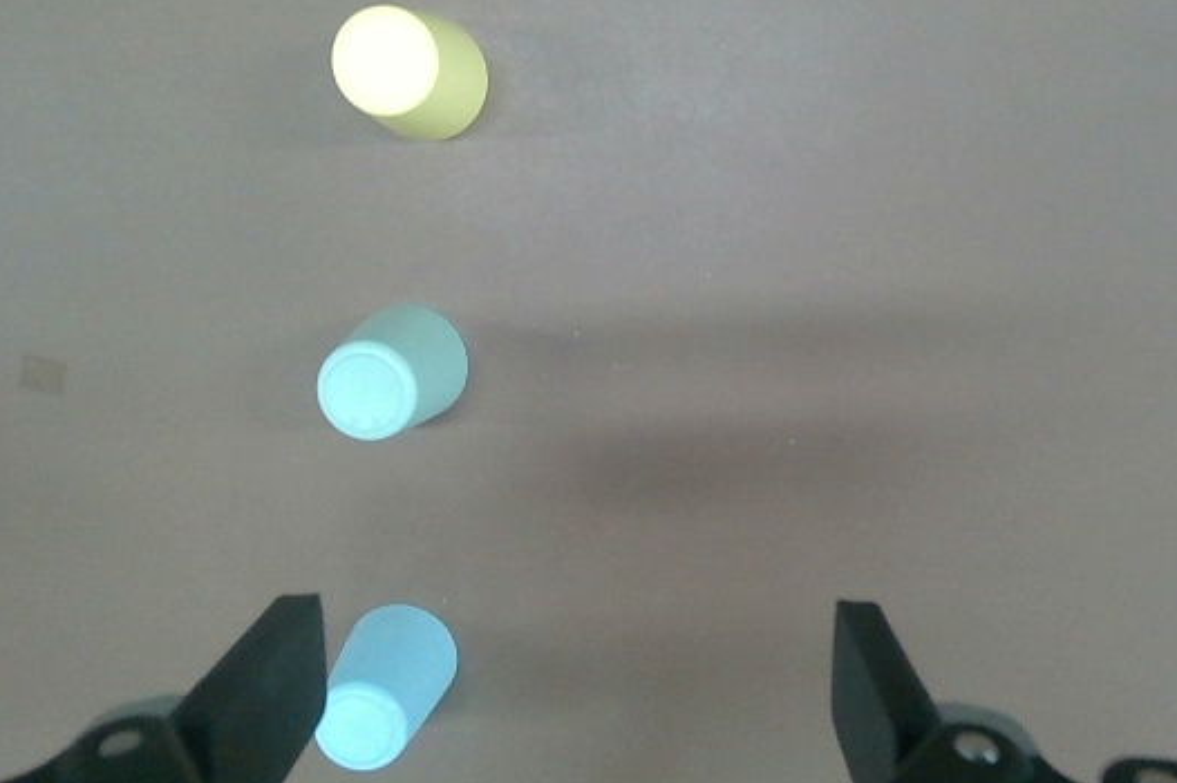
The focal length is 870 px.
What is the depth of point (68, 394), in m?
0.568
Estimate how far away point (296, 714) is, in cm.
13.8
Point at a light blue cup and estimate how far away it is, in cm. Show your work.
Position in the image: (399, 370)
Edge pixels: (365, 321), (416, 423)
Size in the image = sqrt((416 - 365)^2 + (423 - 321)^2) = 114 px
Real size: about 6.7 cm
Distance from the camera = focal length * real size / size in the image = 870 * 6.7 / 114 = 51.1 cm
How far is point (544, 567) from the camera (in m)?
0.574
